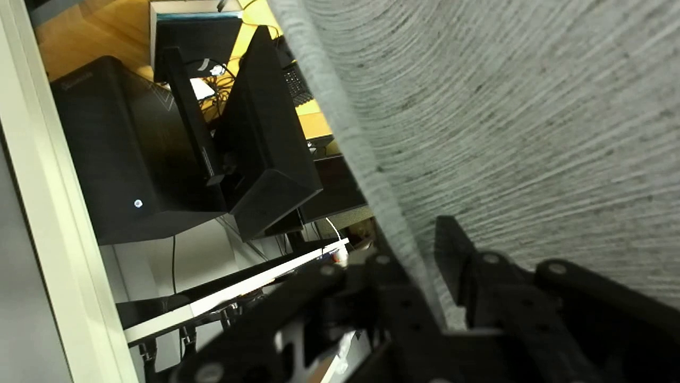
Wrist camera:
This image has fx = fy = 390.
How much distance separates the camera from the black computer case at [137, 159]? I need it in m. 1.017
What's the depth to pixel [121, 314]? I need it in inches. 34.3
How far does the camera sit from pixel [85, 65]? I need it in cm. 104.8
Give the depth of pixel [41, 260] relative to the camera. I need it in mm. 789
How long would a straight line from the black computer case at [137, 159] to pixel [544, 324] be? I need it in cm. 109.9
